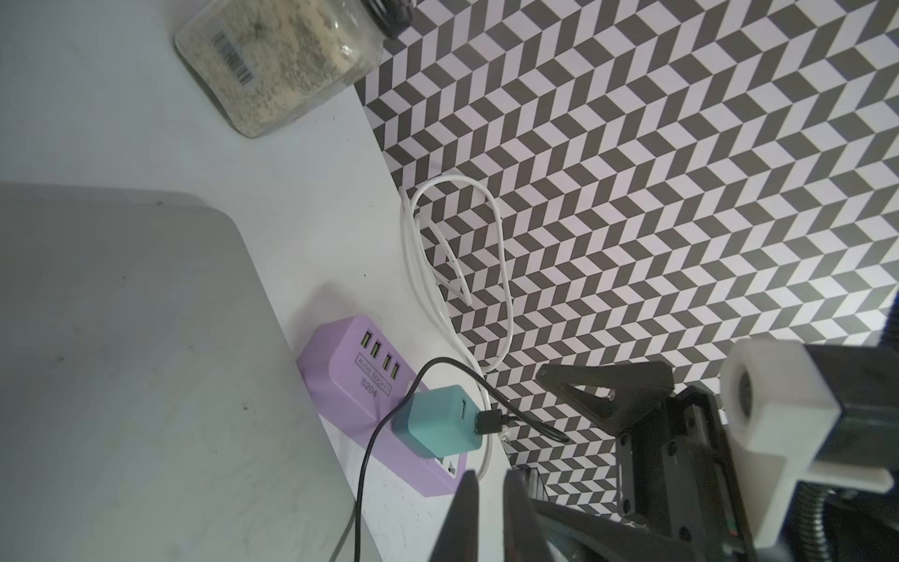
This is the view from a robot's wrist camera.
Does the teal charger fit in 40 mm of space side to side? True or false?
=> False
